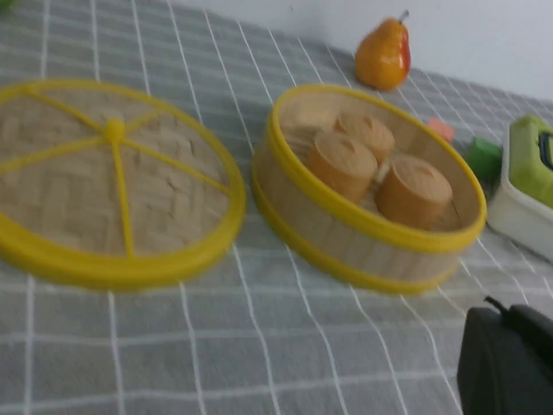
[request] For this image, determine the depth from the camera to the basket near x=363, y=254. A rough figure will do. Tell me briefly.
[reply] Depth: 0.42 m.
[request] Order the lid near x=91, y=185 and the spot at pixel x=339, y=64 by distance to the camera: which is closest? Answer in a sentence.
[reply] The lid near x=91, y=185 sits closer.
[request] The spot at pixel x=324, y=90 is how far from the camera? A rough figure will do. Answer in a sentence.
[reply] I'd estimate 0.55 m.
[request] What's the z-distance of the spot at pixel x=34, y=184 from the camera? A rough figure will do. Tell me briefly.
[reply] Looks like 0.36 m.
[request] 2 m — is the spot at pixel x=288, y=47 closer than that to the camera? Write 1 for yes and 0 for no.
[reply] 1
